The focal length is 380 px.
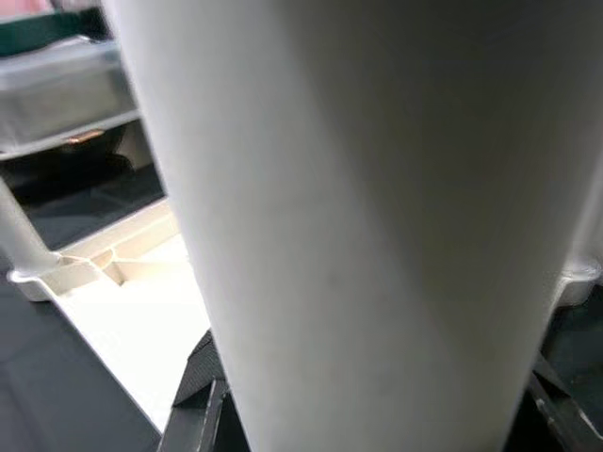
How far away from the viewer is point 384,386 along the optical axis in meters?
0.06

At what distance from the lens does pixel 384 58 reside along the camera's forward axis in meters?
0.04

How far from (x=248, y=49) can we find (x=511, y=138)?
30 mm

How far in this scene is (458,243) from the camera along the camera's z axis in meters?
0.05

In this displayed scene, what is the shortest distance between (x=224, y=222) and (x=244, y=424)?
37 mm

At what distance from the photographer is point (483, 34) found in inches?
1.41

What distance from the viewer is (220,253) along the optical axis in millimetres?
54

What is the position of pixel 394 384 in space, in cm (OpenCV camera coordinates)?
(1.4, 2.4, 5.7)

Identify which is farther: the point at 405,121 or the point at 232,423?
the point at 232,423

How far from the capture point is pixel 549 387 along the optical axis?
65 mm

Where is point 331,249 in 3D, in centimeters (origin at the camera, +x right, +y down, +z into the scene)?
(0.4, 0.3, 4.8)

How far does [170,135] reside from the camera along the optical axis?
0.05 m

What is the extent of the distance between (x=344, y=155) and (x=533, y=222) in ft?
0.08

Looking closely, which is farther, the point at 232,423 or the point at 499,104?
the point at 232,423

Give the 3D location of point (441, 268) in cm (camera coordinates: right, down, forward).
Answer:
(1.8, 0.6, 4.8)

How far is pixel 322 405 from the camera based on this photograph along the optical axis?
0.06 metres

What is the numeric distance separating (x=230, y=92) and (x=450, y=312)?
0.04 m

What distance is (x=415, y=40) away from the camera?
3.7 centimetres
